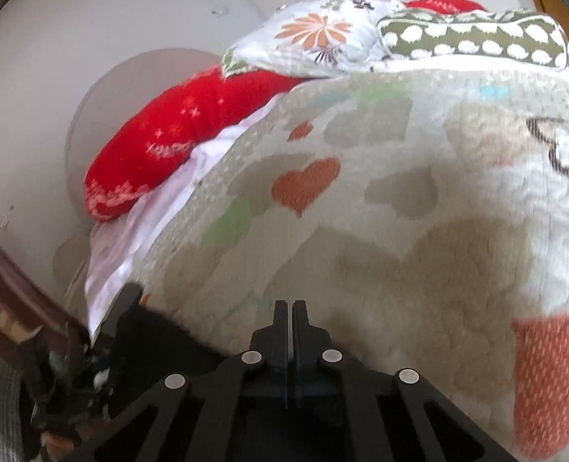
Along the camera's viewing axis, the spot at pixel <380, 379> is 7 centimetres out.
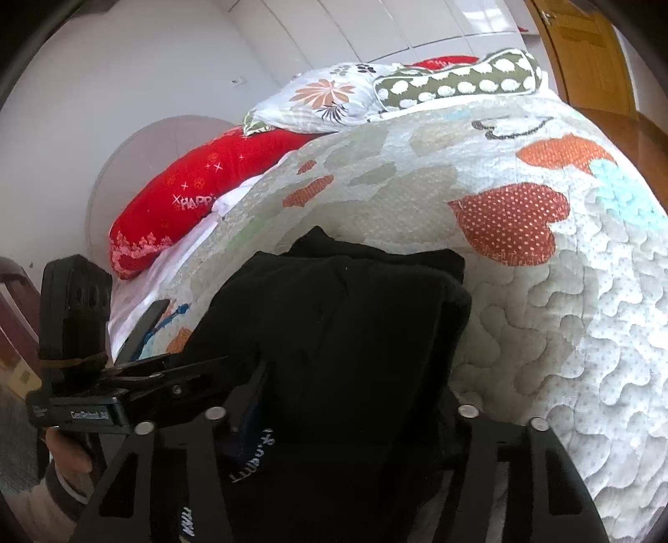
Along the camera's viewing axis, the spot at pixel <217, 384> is 12 centimetres out.
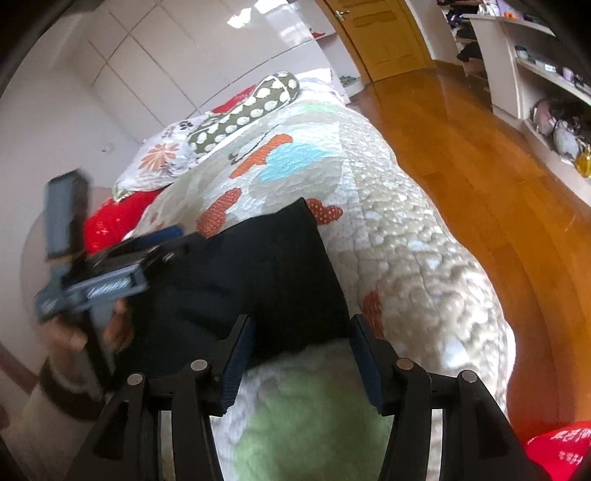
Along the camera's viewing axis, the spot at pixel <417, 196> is 20 centimetres out.
